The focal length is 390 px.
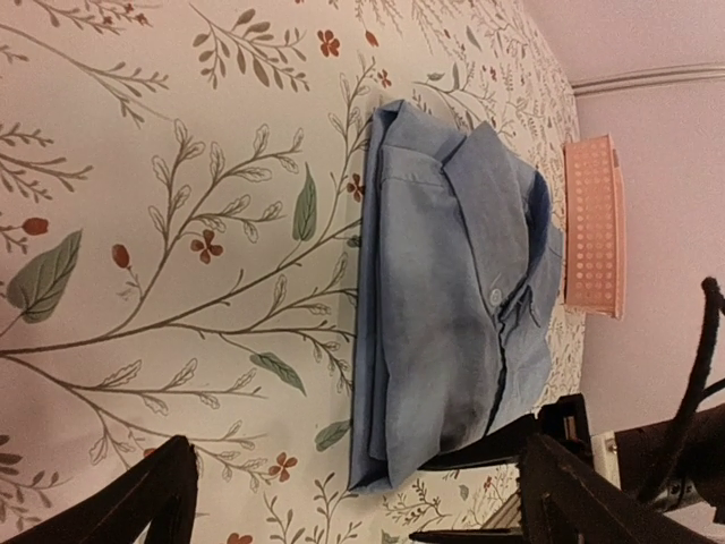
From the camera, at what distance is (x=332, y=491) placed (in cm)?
17.9

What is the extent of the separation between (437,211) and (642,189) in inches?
28.87

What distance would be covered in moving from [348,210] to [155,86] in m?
0.107

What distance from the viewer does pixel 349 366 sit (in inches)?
7.47

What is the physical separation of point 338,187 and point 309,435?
0.120 meters

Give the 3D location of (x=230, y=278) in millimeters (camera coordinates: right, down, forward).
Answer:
(-49, 4, 142)

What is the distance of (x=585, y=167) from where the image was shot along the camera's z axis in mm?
529

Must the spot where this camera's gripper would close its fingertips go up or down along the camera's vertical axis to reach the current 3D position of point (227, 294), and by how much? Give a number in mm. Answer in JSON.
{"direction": "up", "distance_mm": 41}

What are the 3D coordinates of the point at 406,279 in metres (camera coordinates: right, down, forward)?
(0.024, 0.006, 0.194)

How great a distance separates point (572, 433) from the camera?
0.166 metres

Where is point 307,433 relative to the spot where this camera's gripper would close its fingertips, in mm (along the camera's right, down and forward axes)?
(-24, 26, 75)

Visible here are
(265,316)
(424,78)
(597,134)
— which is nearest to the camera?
(265,316)

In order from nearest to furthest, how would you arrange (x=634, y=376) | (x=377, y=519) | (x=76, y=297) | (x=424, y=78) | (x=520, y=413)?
(x=76, y=297) < (x=377, y=519) < (x=424, y=78) < (x=520, y=413) < (x=634, y=376)

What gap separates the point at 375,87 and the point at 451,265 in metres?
0.111

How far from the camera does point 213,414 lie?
0.442 feet

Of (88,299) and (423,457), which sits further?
(423,457)

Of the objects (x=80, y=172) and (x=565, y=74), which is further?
(x=565, y=74)

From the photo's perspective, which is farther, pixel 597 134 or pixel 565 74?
pixel 597 134

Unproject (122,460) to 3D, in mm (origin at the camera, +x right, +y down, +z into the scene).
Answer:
(-83, 68, 106)

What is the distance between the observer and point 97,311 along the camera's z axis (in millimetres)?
105

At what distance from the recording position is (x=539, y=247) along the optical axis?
272 mm

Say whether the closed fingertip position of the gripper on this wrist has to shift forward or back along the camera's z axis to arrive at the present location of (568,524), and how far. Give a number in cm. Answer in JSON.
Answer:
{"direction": "back", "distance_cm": 2.0}

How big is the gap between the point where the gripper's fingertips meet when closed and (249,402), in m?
0.070

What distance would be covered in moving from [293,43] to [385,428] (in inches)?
7.63

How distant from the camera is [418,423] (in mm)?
192

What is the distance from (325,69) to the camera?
17.7 centimetres

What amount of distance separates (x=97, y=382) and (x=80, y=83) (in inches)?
3.92
